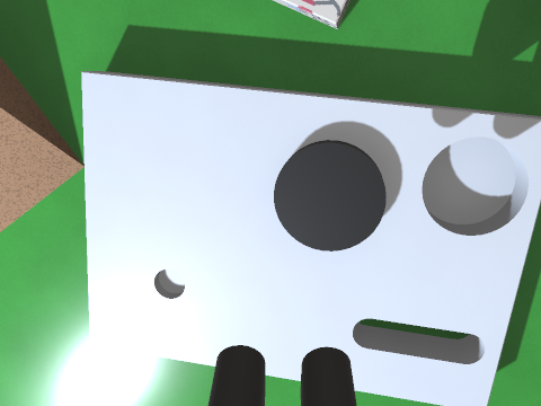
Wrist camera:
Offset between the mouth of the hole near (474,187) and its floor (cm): 1.3
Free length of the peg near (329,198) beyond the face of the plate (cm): 0.7
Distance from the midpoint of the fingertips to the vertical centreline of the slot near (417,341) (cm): 5.2
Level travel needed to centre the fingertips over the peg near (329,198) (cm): 3.1
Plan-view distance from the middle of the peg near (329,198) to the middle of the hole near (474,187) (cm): 5.1
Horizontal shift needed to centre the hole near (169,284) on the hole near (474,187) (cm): 12.3
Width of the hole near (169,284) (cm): 1.3
